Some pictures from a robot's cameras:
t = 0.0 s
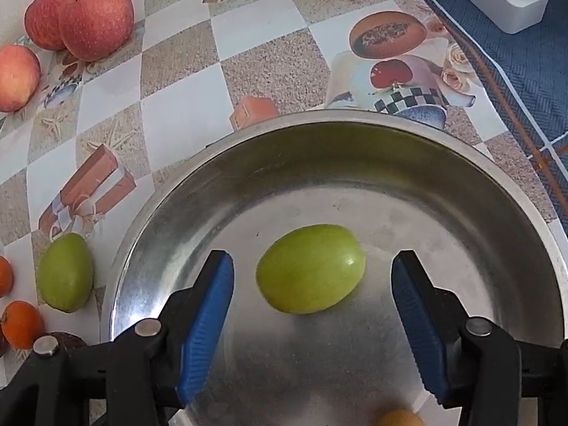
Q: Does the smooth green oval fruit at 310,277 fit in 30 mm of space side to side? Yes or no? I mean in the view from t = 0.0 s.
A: No.
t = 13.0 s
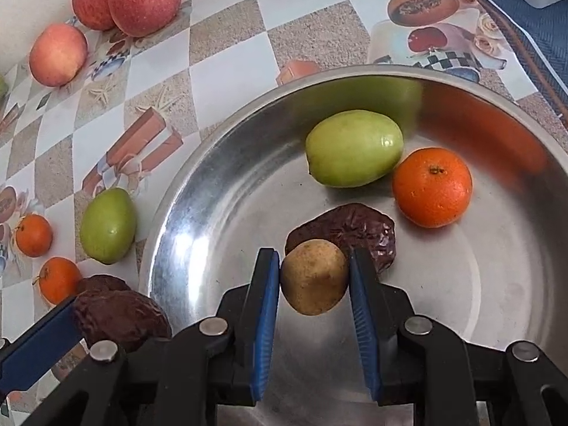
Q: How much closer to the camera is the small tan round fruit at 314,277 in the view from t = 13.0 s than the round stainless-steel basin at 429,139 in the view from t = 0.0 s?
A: 52 mm.
